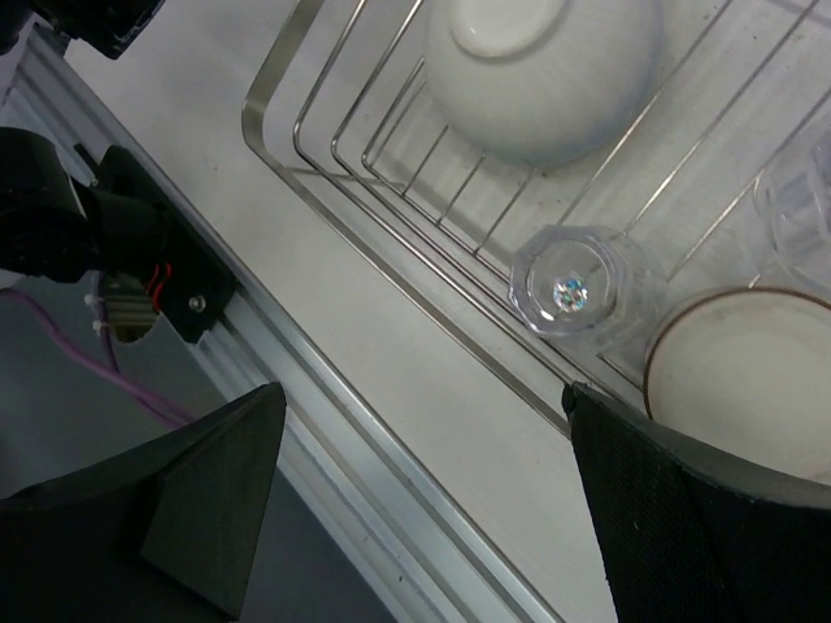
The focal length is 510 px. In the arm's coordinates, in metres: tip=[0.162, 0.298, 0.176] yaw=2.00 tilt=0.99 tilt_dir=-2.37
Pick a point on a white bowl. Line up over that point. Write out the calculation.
White bowl: at (538, 81)
Where the gripper would land: (552, 357)
Offset right in the image ≈ 0.014 m (measured in the arm's xy plane; from this camera angle, the point appears left of the landing spot)
Offset up in the image ≈ 0.124 m
Image right, in the arm's axes = (cos(yaw), sin(yaw)) = (cos(2.00), sin(2.00)) = (-0.416, 0.909)
Image up, in the arm's axes = (-sin(yaw), cos(yaw)) = (-0.909, -0.416)
Move = offset right * image right + offset up * image up = 0.014 * (-0.416, 0.909) + 0.124 * (-0.909, -0.416) = (-0.119, -0.039) m
Goal = tip + move = (0.162, 0.298) + (-0.119, -0.039) = (0.043, 0.259) m
Length of the move = sqrt((-0.119)^2 + (-0.039)^2) = 0.125 m
Lined up already (within 0.02 m)? 0.125 >= 0.02, so no
